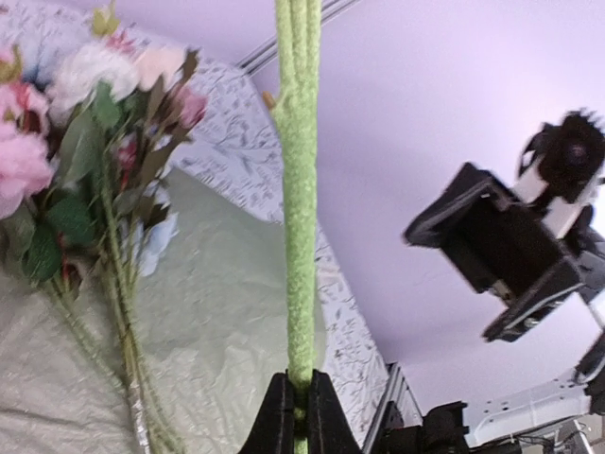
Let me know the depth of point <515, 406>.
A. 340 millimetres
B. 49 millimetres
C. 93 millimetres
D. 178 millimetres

A

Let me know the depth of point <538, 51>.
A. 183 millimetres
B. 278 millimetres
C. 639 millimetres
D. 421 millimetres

D

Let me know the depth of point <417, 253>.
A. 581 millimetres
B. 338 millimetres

A

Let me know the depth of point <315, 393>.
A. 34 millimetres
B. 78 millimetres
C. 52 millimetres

B

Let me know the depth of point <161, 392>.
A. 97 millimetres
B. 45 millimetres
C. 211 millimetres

C

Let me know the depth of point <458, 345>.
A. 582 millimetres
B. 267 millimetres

A

